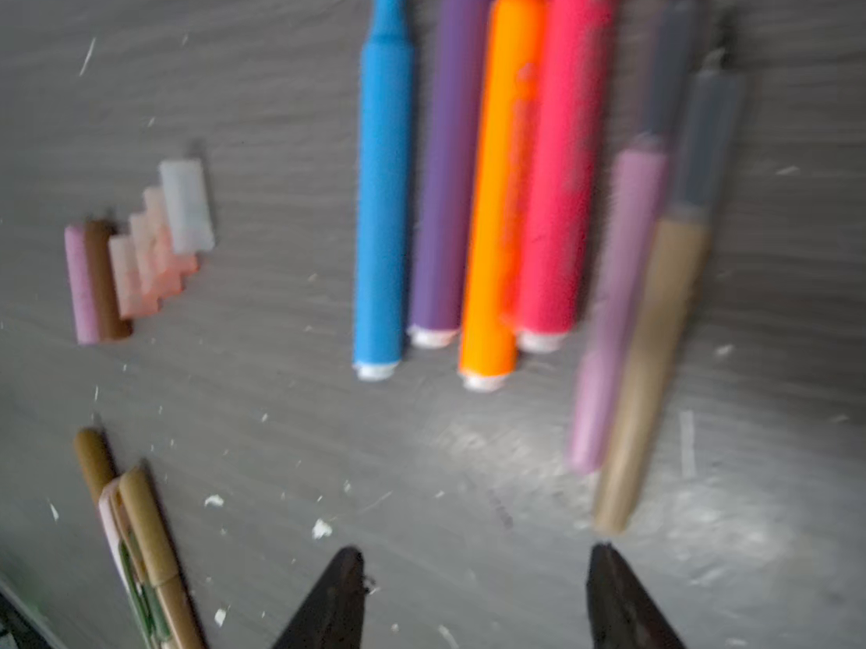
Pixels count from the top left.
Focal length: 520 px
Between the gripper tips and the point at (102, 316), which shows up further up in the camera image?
the point at (102, 316)

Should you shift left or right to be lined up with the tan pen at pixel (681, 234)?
right

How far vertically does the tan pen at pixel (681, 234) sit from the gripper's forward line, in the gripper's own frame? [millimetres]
up 41

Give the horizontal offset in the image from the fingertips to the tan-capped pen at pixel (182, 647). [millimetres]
left 151

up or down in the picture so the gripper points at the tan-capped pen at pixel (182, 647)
down

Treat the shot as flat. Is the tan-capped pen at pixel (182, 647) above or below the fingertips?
below

